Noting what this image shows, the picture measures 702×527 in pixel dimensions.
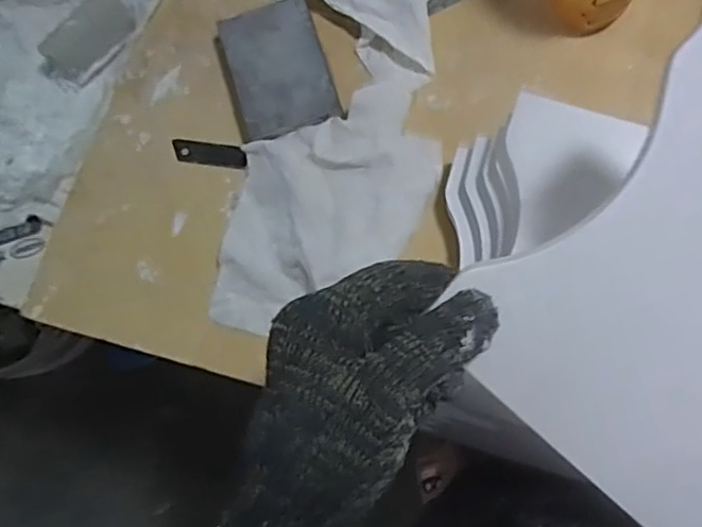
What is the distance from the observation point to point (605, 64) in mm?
465

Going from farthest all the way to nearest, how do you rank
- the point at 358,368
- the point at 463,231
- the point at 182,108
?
1. the point at 182,108
2. the point at 463,231
3. the point at 358,368

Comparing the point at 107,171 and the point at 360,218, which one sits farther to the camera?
the point at 107,171

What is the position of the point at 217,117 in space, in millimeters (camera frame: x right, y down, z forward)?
(-95, -113, 531)

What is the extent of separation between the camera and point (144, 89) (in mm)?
551

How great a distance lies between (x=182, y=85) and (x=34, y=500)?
116.0 centimetres

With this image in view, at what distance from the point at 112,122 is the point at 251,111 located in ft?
0.387

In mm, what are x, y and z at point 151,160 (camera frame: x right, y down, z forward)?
(-142, -79, 537)

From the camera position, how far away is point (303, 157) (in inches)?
18.71

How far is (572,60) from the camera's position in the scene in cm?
47.7

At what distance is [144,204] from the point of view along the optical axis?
1.751ft

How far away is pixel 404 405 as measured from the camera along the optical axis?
0.257m

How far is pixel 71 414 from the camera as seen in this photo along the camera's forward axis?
1441mm

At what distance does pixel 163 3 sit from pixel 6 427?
1.144 metres

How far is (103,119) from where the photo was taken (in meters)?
0.556

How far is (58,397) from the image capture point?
4.721ft

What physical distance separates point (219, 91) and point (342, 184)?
0.143m

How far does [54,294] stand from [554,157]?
375 millimetres

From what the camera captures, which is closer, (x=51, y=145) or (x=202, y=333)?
(x=202, y=333)

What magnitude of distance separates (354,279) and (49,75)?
0.406m

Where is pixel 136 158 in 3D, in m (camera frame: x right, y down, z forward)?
(-0.154, -0.081, 0.540)

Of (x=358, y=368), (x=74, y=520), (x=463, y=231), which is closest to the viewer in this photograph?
(x=358, y=368)

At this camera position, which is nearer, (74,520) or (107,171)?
(107,171)
